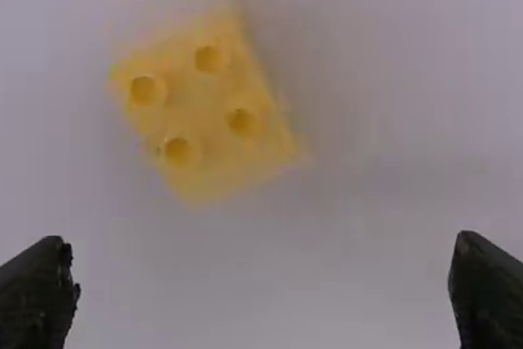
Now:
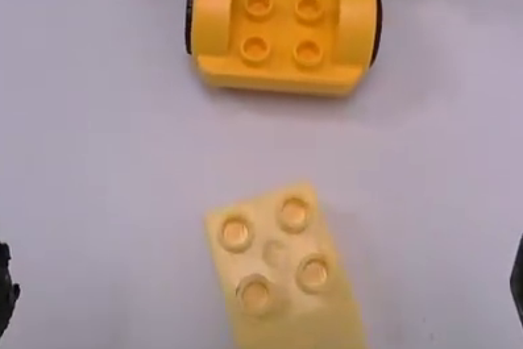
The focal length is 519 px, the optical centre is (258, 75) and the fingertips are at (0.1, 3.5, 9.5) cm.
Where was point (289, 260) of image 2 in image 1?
[211, 111]
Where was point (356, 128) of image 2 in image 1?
out of view
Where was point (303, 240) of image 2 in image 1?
[225, 86]
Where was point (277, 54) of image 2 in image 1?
out of view
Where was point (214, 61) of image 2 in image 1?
out of view
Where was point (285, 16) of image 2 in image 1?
out of view
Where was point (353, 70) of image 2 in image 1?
out of view
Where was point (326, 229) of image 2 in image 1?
[250, 73]
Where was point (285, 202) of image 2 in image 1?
[197, 53]
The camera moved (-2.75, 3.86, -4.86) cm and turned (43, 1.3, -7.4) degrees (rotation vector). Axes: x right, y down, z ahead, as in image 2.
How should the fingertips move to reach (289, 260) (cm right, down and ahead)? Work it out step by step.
In image 1: (211, 111)
Lens distortion: small
With the camera's turn undone = (211, 111) rotated by (-43, -1.3, 7.4) degrees = (134, 617)
Disparity in y = 617 - 260 = 357 px
Pixels from centre = 617 - 75 = 542 px
Depth = (focal length × move down - pixels from centre × move ahead) / disparity = (519 × 3.86 - 542 × (-4.86)) / 357 = (2003.34 - (-2634.12)) / 357 = 4637.46 / 357 = 13.0 cm
Right of the camera = (x - centre x) × depth / focal length = (289 - 258) × 13.0 / 519 = 0.8 cm
Down from the camera = (y - centre y) × depth / focal length = (260 - 75) × 13.0 / 519 = 4.6 cm
From the fingertips = (right, down, depth) - fingertips = (0.8, 4.6, 13.0) - (0.1, 3.5, 9.5) = (0.7, 1.1, 3.5) cm
Between the fingers? no
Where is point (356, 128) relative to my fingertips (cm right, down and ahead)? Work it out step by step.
In image 1: out of view, so can't triangulate
Depth ≈ 17.1 cm
Right of the camera = (x - centre x) × depth / focal length = (356 - 258) × 17.1 / 519 = 3.2 cm
Down from the camera = (y - centre y) × depth / focal length = (128 - 75) × 17.1 / 519 = 1.7 cm
From the fingertips = (right, down, depth) - fingertips = (3.2, 1.7, 17.1) - (0.1, 3.5, 9.5) = (3.1, -1.8, 7.6) cm
Between the fingers? no
